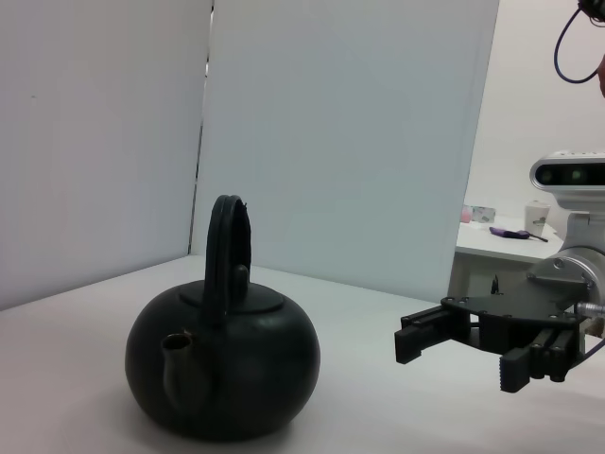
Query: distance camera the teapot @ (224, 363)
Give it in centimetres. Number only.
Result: 34.7
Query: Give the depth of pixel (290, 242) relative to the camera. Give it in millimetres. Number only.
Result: 873
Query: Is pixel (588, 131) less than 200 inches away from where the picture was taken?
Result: Yes
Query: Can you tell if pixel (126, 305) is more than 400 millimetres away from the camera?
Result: Yes
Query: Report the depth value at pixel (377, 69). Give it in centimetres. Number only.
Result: 79.4
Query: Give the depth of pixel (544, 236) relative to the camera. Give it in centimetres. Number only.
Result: 212.9
